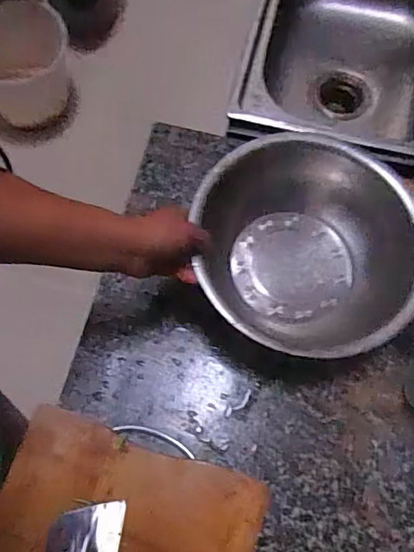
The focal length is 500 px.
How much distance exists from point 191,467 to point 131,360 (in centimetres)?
15.5

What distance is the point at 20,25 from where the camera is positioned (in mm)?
1458

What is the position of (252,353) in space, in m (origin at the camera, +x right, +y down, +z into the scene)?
(0.056, 0.102, 0.634)

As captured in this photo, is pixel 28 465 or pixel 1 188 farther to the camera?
pixel 28 465

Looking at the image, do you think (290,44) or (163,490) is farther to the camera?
(290,44)

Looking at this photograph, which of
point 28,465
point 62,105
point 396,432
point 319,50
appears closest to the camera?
point 28,465

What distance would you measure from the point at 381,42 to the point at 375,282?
0.633 metres

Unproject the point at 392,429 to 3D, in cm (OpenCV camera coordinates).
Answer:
(22.2, 18.8, 59.9)

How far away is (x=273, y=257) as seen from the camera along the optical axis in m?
0.675

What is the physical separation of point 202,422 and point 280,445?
9.9 cm

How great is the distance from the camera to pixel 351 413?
0.605 meters

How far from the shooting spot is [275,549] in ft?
1.765

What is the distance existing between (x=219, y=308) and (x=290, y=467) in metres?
0.212

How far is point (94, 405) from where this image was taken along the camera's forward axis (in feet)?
1.941

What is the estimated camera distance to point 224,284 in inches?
24.29

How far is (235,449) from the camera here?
1.913 feet

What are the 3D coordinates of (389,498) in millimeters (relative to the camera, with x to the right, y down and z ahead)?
(212, 262, 568)

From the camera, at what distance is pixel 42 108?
1.453 m

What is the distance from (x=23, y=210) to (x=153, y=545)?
38.0 centimetres

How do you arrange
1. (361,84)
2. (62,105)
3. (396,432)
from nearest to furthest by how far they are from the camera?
(396,432) → (361,84) → (62,105)

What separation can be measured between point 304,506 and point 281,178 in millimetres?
393

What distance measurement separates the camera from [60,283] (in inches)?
28.26

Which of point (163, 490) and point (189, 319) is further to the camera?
point (189, 319)
